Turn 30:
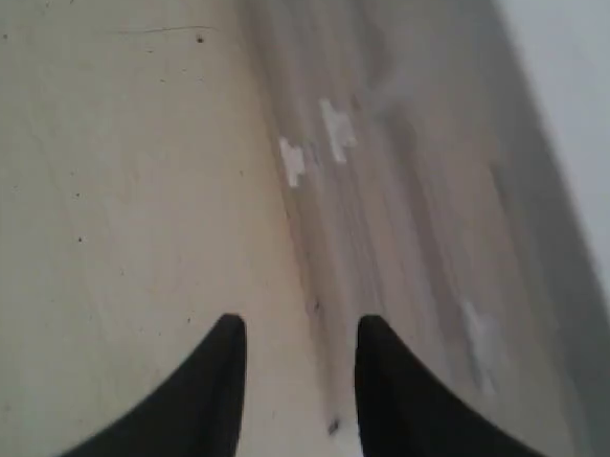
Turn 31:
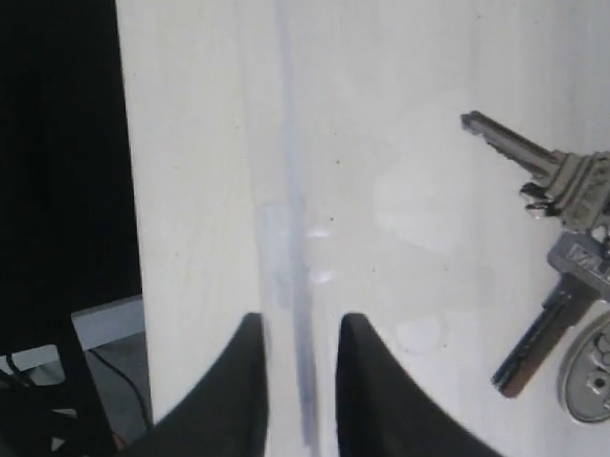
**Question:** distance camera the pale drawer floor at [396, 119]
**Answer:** approximately 238 mm

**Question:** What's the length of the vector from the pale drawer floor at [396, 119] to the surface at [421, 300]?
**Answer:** approximately 87 mm

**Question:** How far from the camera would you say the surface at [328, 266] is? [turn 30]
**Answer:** approximately 356 mm

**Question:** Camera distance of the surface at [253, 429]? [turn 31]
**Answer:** approximately 81 mm

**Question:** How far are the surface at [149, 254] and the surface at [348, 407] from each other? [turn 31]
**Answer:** approximately 177 mm

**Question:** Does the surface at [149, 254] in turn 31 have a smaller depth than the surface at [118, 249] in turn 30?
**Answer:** yes

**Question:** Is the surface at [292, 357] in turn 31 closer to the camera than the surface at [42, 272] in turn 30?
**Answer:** yes

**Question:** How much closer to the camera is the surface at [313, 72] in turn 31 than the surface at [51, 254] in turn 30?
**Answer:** 74 mm

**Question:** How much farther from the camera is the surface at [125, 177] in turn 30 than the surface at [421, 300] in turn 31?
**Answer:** 79 mm

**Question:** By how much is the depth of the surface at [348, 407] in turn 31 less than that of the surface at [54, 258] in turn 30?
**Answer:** 215 mm

